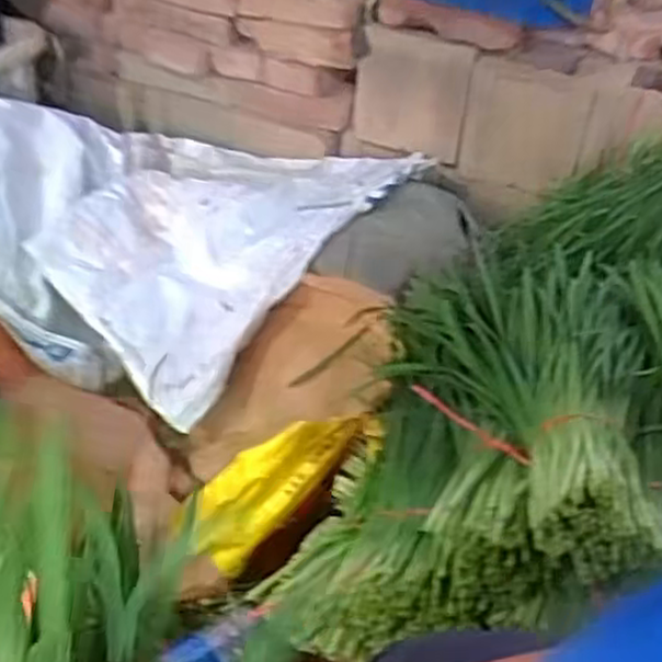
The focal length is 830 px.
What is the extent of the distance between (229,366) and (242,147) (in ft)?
2.021

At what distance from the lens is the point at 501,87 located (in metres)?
1.328

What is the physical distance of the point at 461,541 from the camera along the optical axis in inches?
24.30

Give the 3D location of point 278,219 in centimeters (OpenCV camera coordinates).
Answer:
(-8.2, -17.7, 134.3)

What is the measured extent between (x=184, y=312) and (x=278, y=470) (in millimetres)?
359

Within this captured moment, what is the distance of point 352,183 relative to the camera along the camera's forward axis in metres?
1.377

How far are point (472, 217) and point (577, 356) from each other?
0.621 metres

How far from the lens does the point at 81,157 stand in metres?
1.343

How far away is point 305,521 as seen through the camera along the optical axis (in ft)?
3.301

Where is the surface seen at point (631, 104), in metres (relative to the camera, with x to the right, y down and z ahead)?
(0.460, -0.346, 1.255)

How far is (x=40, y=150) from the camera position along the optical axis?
1.312 m

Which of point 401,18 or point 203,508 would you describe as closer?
point 203,508

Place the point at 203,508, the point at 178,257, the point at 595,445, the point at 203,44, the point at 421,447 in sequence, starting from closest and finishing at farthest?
1. the point at 595,445
2. the point at 421,447
3. the point at 203,508
4. the point at 178,257
5. the point at 203,44

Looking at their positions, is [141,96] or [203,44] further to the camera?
[141,96]

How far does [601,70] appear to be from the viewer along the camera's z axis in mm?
1328

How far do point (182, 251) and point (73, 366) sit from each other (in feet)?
0.833

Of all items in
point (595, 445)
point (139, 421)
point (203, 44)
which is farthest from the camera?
point (203, 44)

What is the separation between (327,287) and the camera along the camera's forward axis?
118.6 cm

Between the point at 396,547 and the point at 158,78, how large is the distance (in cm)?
126.3

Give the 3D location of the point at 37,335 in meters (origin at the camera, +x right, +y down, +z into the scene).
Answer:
(-0.401, 0.008, 1.171)

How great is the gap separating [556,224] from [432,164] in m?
0.362

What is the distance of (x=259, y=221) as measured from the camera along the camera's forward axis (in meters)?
1.347

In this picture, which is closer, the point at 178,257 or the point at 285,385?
the point at 285,385
